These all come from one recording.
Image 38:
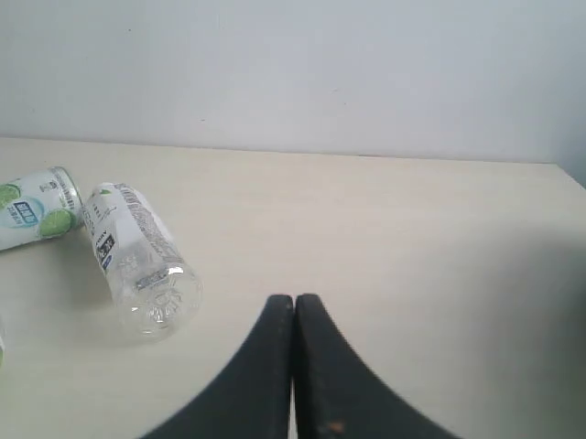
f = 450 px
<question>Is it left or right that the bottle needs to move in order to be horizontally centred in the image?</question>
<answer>right</answer>
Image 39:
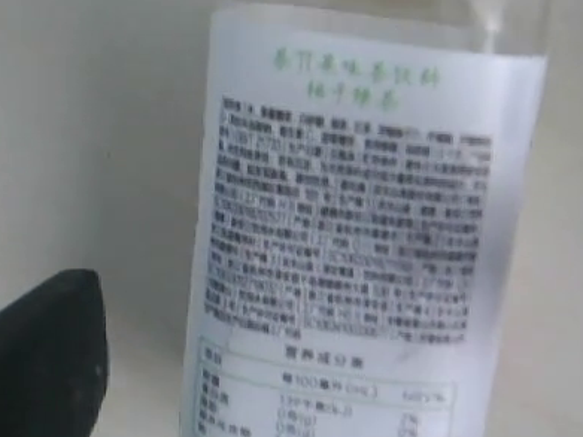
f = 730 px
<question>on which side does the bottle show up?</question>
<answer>right</answer>
